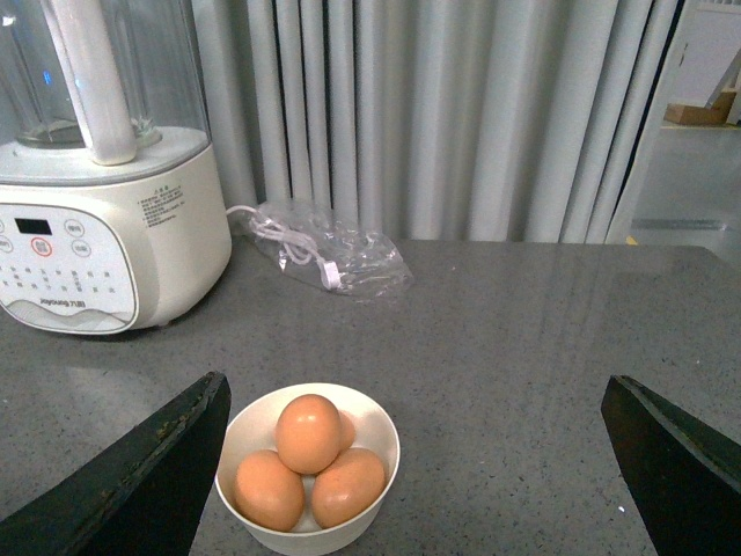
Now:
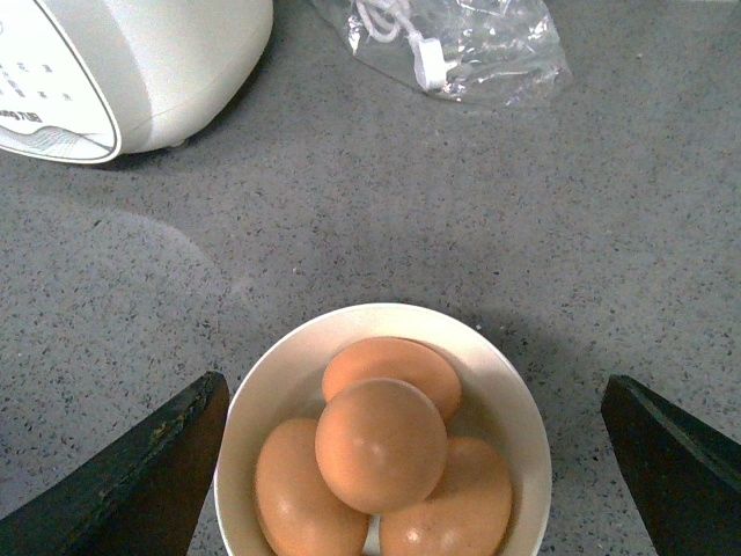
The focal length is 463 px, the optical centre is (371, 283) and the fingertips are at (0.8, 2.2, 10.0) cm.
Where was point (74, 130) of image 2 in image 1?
[106, 310]
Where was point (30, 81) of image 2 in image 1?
[91, 282]
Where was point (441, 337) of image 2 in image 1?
[343, 402]
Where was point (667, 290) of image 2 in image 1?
[473, 382]
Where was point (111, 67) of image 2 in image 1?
[144, 272]
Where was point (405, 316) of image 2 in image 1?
[321, 390]
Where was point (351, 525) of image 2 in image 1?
[296, 494]
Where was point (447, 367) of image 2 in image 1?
[346, 417]
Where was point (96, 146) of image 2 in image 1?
[117, 321]
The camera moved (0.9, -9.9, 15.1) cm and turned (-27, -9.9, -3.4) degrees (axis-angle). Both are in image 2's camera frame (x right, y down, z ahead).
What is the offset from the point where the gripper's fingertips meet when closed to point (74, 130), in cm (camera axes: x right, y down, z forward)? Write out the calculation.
Match in image 1: (106, 310)
Lens distortion: small
Corrected for the turn = (106, 310) rotated by (27, 9.9, 3.4) degrees = (191, 73)
Parallax in x = 191 - 74 = 117 px
Pixels from centre = 191 - 371 = -180 px
Depth = (focal length * move right - pixels from centre * move ahead) / parallax = (463 * 0.9 - (-180) * 15.1) / 117 = (416.7 - (-2718)) / 117 = 3134.7 / 117 = 26.8 cm
Right of the camera ≈ -17.4 cm
Down from the camera ≈ -9.0 cm
Offset = (right, down, depth) - fingertips = (-17.4, -9.0, 26.8) - (0.8, 2.2, 10.0) = (-18.2, -11.2, 16.8) cm
Between the fingers? no
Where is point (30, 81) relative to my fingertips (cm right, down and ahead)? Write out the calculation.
Match in image 1: (91, 282)
Lens distortion: small
Corrected for the turn = (91, 282) rotated by (27, 9.9, 3.4) degrees = (172, 40)
Parallax in x = 172 - 30 = 142 px
Pixels from centre = 172 - 371 = -199 px
Depth = (focal length * move right - pixels from centre * move ahead) / parallax = (463 * 0.9 - (-199) * 15.1) / 142 = (416.7 - (-3004.9)) / 142 = 3421.6 / 142 = 24.1 cm
Right of the camera ≈ -18.0 cm
Down from the camera ≈ -10.7 cm
Offset = (right, down, depth) - fingertips = (-18.0, -10.7, 24.1) - (0.8, 2.2, 10.0) = (-18.8, -12.9, 14.1) cm
Between the fingers? no
